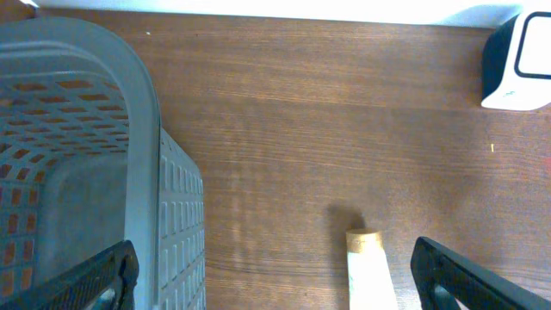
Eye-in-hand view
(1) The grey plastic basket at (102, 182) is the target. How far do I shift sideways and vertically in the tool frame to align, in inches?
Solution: 10.7in left, then 6.1in down
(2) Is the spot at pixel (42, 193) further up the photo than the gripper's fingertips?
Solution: yes
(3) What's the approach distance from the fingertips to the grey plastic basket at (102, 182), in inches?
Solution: 11.7in
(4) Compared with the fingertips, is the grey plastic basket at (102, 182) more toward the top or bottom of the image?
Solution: top
